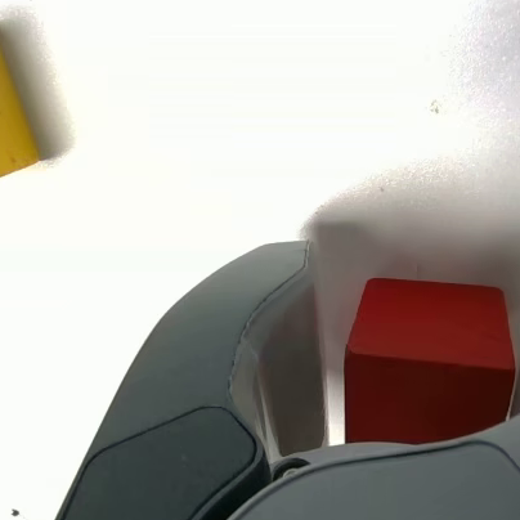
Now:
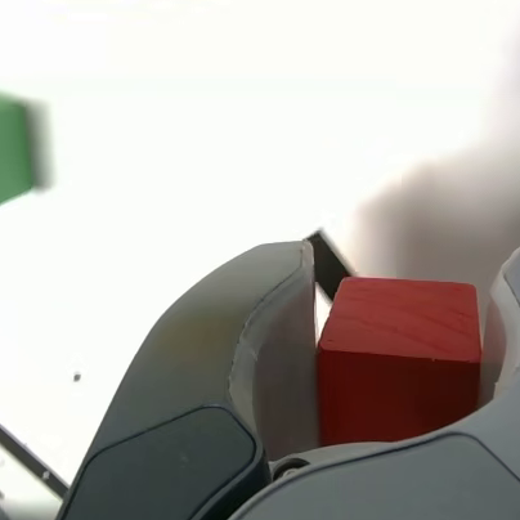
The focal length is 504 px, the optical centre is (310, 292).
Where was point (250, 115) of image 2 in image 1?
[98, 272]
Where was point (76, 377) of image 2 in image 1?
[14, 513]
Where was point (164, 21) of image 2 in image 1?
out of view
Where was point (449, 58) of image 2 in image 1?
[275, 205]
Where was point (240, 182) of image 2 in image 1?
[108, 334]
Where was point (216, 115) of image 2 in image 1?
[67, 274]
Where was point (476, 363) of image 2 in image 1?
on the gripper
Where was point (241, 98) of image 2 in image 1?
[85, 257]
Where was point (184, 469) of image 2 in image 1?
on the gripper
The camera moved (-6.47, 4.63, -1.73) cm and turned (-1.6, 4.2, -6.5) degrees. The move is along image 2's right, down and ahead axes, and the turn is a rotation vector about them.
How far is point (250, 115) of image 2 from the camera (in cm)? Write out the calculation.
Same point in image 1: (98, 272)
Lens distortion: small
Without the rotation = (98, 272) rotated by (1.6, -4.2, 6.5) degrees = (57, 230)
Shift in x = 57 - 250 = -193 px
Pixels from centre = 57 - 310 = -253 px
Depth = (focal length * move right - pixels from centre * move ahead) / shift = (504 * (-6.47) - (-253) * (-1.73)) / (-193) = (-3260.88 - 437.69) / (-193) = -3698.57 / (-193) = 19.2 cm
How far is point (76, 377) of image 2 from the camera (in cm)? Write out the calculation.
Same point in image 1: (14, 513)
Lens distortion: small
Without the rotation = (14, 513) rotated by (1.6, -4.2, 6.5) degrees = (-58, 469)
Shift in x = -58 - 76 = -134 px
Pixels from centre = -58 - 310 = -368 px
Depth = (focal length * move right - pixels from centre * move ahead) / shift = (504 * (-6.47) - (-368) * (-1.73)) / (-134) = (-3260.88 - 636.64) / (-134) = -3897.52 / (-134) = 29.1 cm
